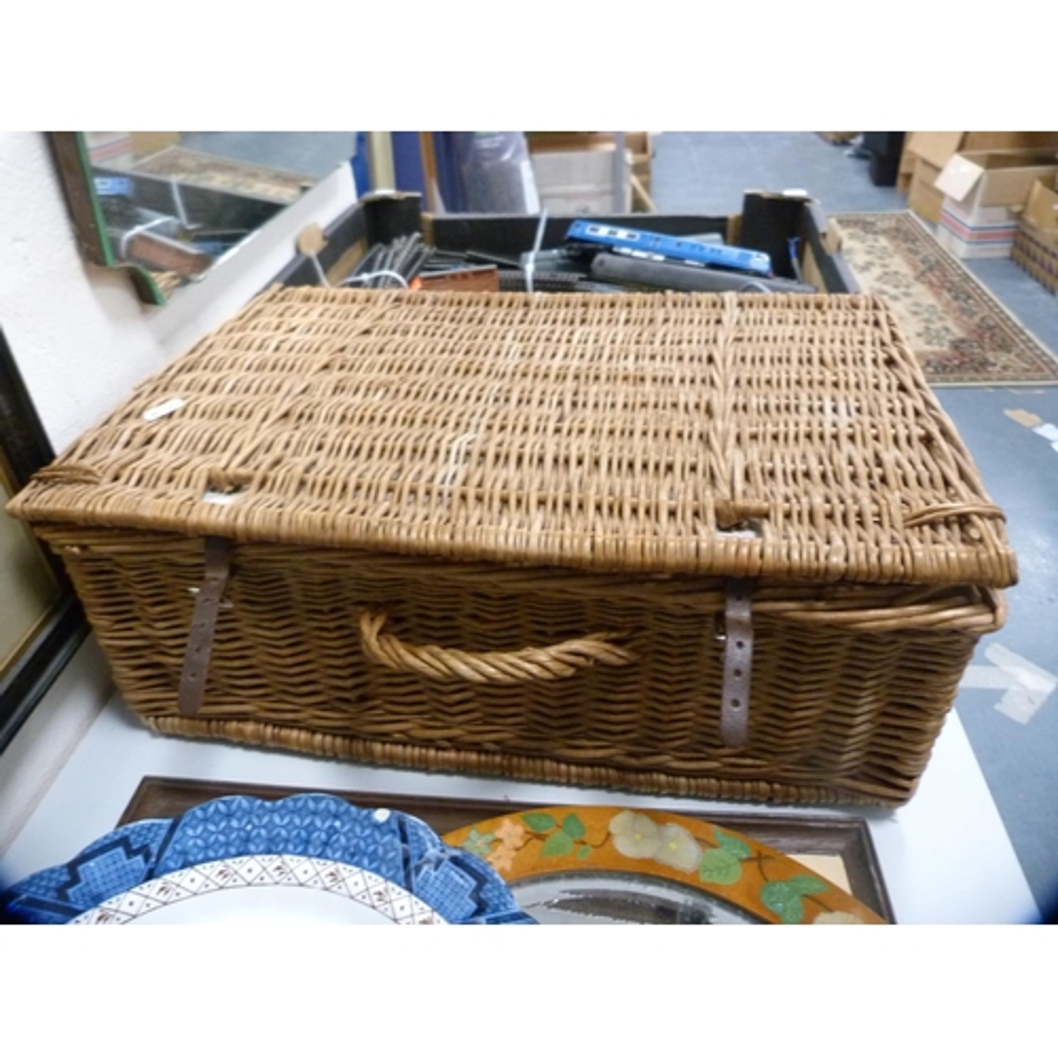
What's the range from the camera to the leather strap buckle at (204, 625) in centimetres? roughly 63 centimeters
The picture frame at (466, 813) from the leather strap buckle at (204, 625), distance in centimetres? roughly 18 centimeters
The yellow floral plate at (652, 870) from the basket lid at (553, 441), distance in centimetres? roughly 24 centimeters
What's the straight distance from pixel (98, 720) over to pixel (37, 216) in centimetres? roughly 31 centimeters
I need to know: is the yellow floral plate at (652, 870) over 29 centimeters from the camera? yes
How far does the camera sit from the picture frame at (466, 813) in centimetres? roughly 67 centimeters
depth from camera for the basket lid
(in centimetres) roughly 65 centimeters
